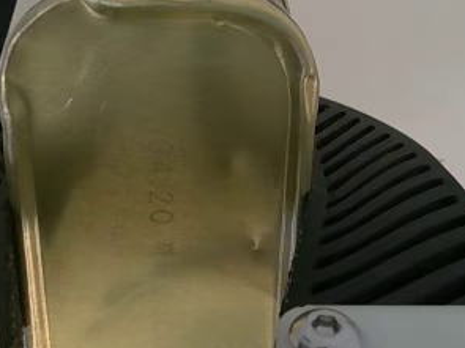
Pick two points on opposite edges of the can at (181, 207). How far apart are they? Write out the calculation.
Physical span ≈ 4.3 cm
Edge pixels: (17, 210), (299, 205)
Apparent span = √((299 − 17)² + (210 − 205)²) = 282 px
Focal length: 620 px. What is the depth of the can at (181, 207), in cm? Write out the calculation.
Depth = focal length × physical span / apparent span = 620 × 4.3 / 282 = 9.5 cm
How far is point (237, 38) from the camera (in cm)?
8.9
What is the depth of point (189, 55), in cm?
8.9
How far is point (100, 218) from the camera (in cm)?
9.6
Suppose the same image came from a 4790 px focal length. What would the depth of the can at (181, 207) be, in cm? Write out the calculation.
Depth = focal length × physical span / apparent span = 4790 × 4.3 / 282 = 73.0 cm
